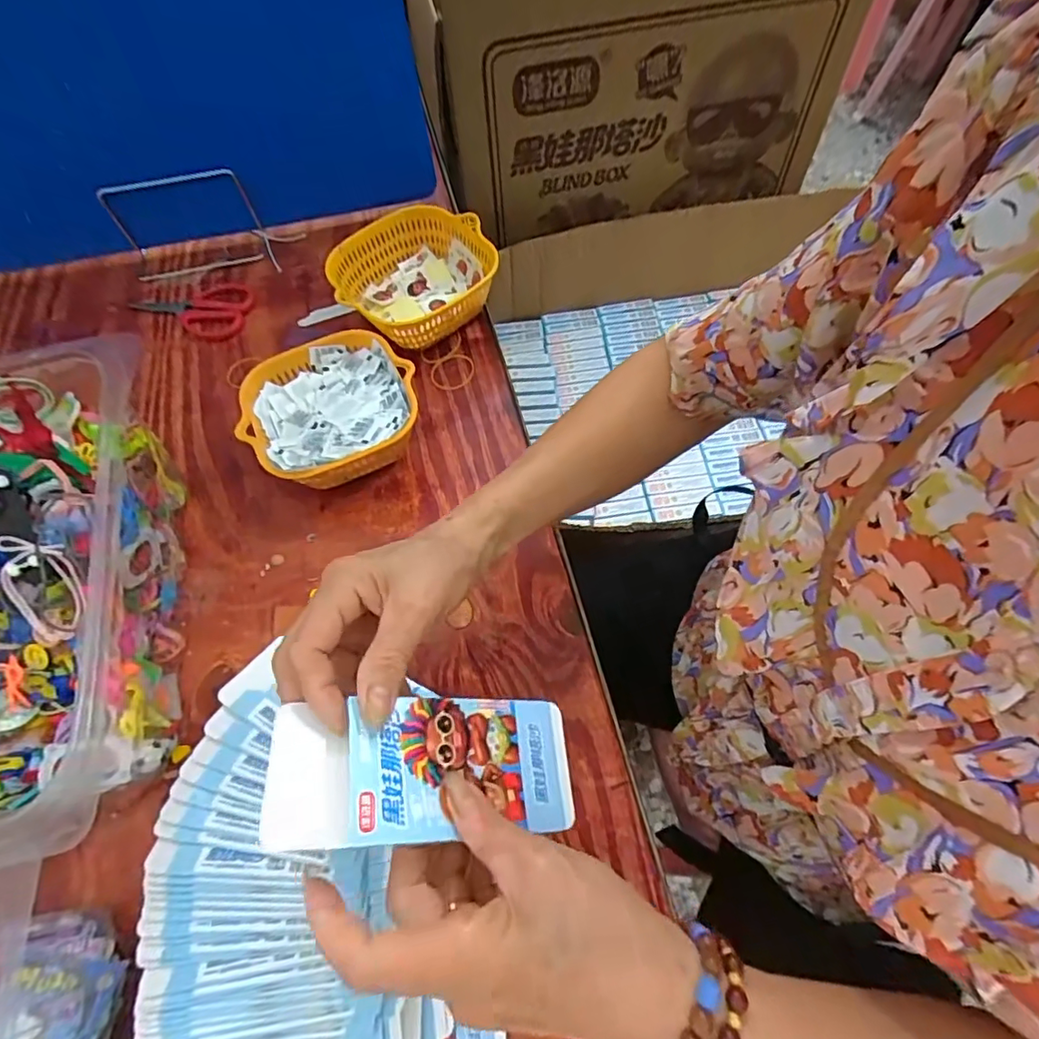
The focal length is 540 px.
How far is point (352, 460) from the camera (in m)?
0.450
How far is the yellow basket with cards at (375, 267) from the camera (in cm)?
55.1
